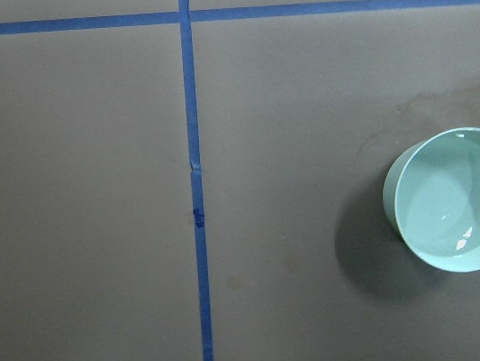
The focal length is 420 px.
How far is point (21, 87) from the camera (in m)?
0.367
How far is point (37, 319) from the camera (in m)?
0.379
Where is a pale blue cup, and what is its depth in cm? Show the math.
Location: (432, 182)
Edges: (431, 138), (431, 264)
Size in pixels = 264 - 138 = 126 px
Physical size ~ 11.1 cm
Distance from the camera = focal length * physical size / size in pixels = 420 * 11.1 / 126 = 37.0 cm
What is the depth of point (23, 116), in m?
0.369
